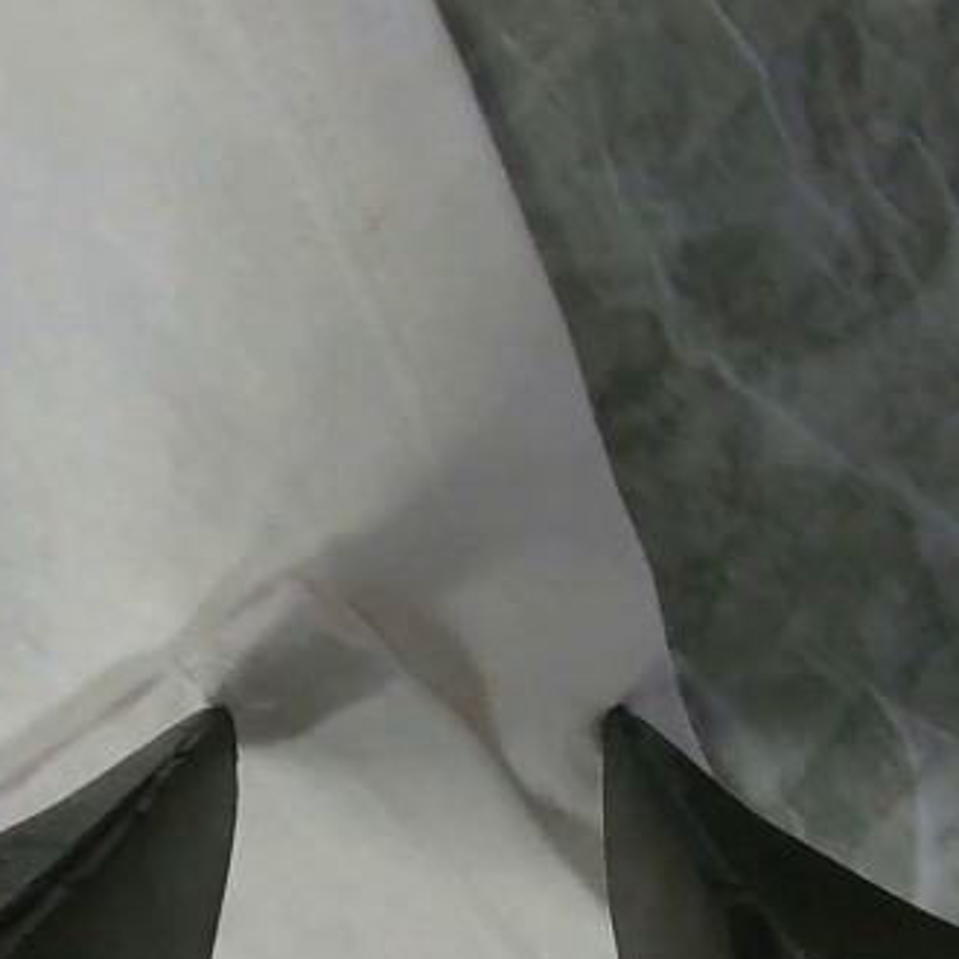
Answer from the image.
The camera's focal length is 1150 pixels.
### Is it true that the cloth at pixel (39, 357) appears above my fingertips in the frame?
yes

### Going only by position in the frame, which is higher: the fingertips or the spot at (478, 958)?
the fingertips

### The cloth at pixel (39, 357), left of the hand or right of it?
left

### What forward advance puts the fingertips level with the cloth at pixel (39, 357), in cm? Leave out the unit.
3.1

